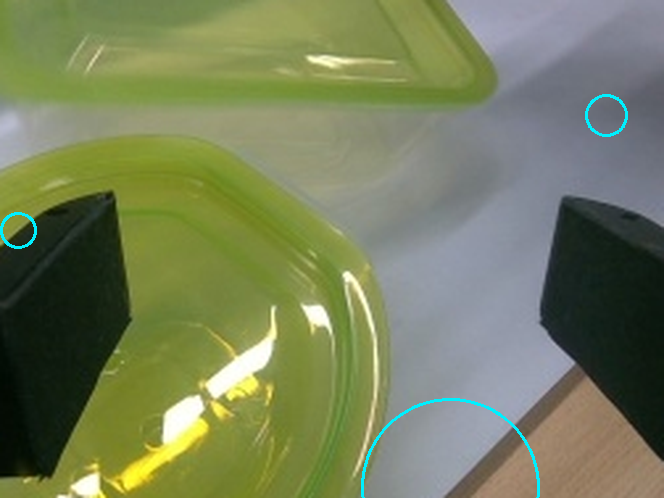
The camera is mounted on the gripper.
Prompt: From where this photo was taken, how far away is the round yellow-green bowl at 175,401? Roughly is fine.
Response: Looks like 0.16 m.

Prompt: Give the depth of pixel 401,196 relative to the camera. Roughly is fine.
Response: Roughly 0.21 m.

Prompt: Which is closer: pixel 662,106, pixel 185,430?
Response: Should be pixel 185,430.

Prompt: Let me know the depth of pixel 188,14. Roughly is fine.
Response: 0.25 m.

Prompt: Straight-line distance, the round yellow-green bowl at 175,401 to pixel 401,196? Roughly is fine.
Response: Best guess: 0.11 m.

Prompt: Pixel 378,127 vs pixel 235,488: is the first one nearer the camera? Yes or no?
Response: no

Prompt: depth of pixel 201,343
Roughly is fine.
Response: About 0.17 m.

